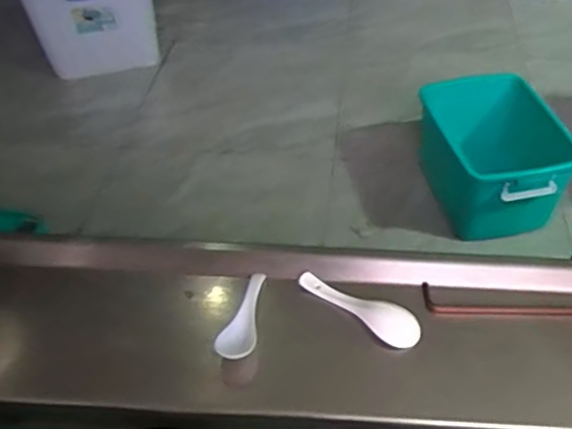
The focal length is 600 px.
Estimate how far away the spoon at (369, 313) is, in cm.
60.8
